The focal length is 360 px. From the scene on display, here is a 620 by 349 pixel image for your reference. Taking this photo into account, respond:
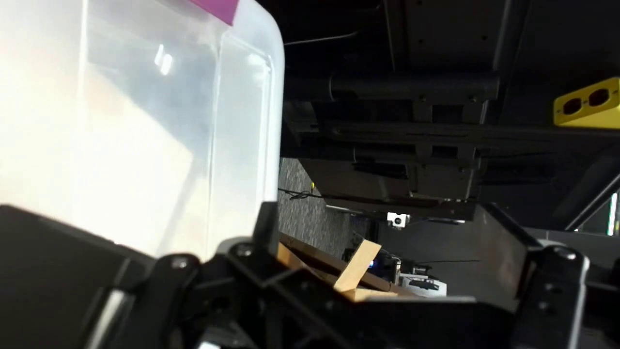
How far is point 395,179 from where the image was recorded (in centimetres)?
109.4

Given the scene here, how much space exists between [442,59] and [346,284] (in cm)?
46.1

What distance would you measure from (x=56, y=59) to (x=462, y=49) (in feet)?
1.909

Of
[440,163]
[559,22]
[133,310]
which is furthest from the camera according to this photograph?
[440,163]

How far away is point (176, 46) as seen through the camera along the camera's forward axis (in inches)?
7.93

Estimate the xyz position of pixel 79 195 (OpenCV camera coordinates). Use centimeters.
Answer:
(-10.1, 0.9, 15.5)

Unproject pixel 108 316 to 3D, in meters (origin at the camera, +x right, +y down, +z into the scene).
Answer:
(-0.051, 0.036, 0.089)

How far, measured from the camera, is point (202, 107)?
23.2 centimetres

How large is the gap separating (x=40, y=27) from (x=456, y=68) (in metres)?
0.612

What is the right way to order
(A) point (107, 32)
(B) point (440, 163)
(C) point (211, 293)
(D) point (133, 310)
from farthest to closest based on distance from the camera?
1. (B) point (440, 163)
2. (A) point (107, 32)
3. (C) point (211, 293)
4. (D) point (133, 310)

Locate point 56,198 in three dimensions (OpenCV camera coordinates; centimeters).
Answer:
(-10.2, 0.9, 14.3)

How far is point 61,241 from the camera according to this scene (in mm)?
101

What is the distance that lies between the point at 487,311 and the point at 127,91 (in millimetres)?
174

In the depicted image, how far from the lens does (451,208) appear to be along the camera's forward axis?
1.260 meters

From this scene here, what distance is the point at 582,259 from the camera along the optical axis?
0.114 m

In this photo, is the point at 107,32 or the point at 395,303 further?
the point at 107,32

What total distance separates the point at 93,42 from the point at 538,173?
0.957 meters

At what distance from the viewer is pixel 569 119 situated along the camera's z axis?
0.607 metres

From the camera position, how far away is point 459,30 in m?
0.549

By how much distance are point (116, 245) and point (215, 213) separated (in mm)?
153

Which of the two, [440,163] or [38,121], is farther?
[440,163]

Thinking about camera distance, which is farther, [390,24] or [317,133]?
[317,133]

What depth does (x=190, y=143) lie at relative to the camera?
0.225m
